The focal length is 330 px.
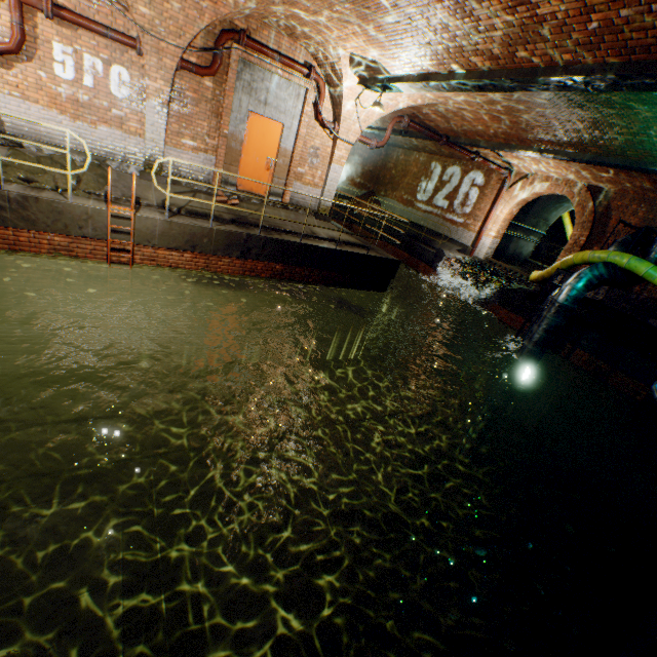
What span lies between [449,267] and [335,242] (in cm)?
699

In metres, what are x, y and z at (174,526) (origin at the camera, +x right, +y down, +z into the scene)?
(-3.20, 4.10, 6.81)

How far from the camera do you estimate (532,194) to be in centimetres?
1480

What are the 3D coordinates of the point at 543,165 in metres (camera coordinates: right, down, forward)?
(8.68, -6.57, 13.27)

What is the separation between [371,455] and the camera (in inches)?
411

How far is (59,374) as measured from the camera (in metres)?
8.17

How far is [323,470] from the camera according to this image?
930 cm

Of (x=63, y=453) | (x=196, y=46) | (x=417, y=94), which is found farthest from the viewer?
(x=417, y=94)

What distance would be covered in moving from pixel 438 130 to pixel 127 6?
10.1m

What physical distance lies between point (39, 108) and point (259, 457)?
383 inches

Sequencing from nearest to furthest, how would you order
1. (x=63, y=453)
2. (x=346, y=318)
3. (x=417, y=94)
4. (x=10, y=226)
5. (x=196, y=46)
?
(x=10, y=226), (x=63, y=453), (x=196, y=46), (x=417, y=94), (x=346, y=318)

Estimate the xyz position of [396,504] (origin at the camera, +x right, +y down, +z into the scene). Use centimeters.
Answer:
(188, 484, 904)

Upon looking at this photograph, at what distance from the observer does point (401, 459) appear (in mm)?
10727

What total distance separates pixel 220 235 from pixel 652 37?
26.1ft

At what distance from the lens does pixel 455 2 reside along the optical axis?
4.79 m

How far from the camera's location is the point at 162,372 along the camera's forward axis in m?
9.41

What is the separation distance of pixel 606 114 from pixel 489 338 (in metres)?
8.52

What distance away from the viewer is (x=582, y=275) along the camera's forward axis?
28.7 feet

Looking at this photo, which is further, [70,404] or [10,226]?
[70,404]

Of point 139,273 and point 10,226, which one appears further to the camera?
point 139,273

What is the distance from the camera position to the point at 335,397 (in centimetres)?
1184

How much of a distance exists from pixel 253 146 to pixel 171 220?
372cm

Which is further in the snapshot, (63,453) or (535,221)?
(535,221)
